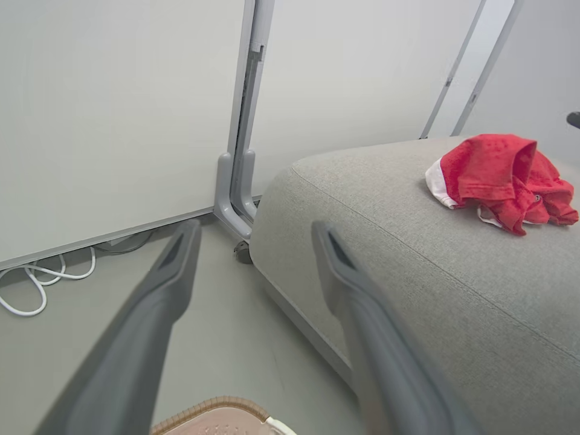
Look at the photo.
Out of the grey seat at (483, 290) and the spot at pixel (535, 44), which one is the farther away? spot at pixel (535, 44)
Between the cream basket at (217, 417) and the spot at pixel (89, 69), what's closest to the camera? cream basket at (217, 417)
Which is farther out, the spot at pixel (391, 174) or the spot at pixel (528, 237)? spot at pixel (391, 174)
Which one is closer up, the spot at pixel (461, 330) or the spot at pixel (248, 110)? spot at pixel (461, 330)
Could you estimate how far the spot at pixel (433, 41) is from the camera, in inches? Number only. 44.8
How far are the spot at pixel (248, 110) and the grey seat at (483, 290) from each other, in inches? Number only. 24.7
